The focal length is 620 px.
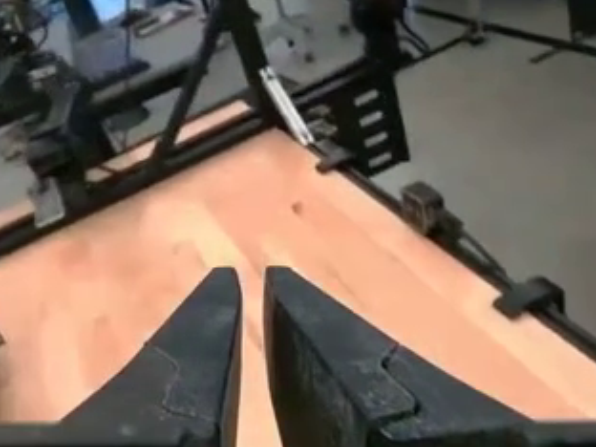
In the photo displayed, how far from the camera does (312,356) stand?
81mm

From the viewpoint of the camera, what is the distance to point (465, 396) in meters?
0.066

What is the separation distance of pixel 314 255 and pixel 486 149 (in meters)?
1.843

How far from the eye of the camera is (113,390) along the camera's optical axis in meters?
0.061

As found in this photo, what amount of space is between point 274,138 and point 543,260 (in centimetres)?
114.2

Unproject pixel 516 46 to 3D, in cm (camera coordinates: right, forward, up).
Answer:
(104.1, 312.8, 86.0)

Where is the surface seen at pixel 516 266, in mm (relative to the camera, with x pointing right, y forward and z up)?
(619, 1904, -120)

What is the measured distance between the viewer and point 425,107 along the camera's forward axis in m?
2.861

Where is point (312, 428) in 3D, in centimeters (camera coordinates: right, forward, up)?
(0.1, 8.3, -2.6)

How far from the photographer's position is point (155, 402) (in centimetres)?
6.0

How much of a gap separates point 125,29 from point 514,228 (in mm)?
1325

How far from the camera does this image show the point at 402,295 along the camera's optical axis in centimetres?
67.0

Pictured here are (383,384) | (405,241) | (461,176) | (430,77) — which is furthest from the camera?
(430,77)

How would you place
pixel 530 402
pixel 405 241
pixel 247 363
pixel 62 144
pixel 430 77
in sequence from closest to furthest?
pixel 530 402 → pixel 247 363 → pixel 405 241 → pixel 62 144 → pixel 430 77

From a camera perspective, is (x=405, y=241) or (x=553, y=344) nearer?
(x=553, y=344)

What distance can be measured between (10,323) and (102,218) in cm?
23.7

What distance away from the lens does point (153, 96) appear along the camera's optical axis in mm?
1333

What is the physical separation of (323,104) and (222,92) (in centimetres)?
19.1

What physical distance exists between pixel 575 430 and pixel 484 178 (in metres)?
2.352

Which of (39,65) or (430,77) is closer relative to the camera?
(39,65)

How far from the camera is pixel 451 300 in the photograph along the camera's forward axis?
2.120 ft

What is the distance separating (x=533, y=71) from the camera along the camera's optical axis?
2872 mm

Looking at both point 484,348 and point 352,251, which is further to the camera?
point 352,251
